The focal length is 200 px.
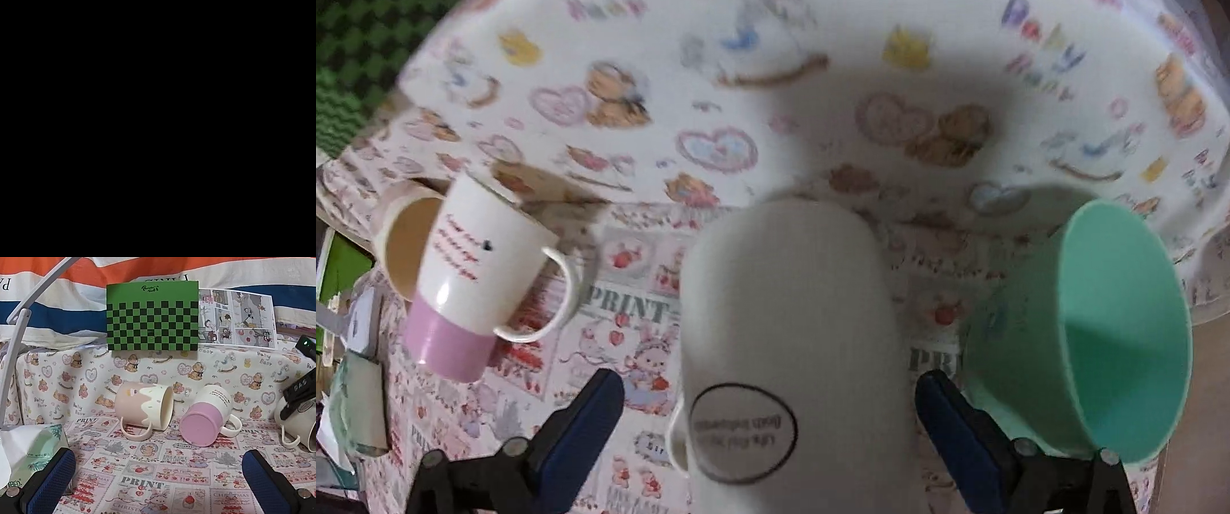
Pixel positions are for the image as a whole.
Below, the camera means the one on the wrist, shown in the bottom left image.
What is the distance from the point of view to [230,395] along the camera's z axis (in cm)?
39.4

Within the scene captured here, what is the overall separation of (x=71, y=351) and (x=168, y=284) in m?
0.26

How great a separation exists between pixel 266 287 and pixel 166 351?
0.35 meters

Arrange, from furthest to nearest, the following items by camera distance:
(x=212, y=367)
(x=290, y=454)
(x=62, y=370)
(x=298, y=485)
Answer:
1. (x=62, y=370)
2. (x=212, y=367)
3. (x=290, y=454)
4. (x=298, y=485)

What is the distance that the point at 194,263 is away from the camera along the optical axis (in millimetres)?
444

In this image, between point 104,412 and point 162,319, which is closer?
point 162,319

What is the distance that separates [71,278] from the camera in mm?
371

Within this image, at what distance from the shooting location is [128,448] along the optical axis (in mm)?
297

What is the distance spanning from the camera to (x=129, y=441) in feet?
1.05

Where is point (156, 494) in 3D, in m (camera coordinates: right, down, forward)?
(-0.002, 0.126, 0.204)

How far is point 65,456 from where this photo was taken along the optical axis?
0.09 metres

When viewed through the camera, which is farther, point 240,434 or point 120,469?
point 240,434

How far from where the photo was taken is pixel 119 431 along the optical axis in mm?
351

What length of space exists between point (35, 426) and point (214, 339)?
41.2cm

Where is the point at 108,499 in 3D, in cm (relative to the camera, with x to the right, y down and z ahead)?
(-5.6, 12.8, 19.1)

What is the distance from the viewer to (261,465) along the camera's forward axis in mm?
82

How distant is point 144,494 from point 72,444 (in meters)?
0.16
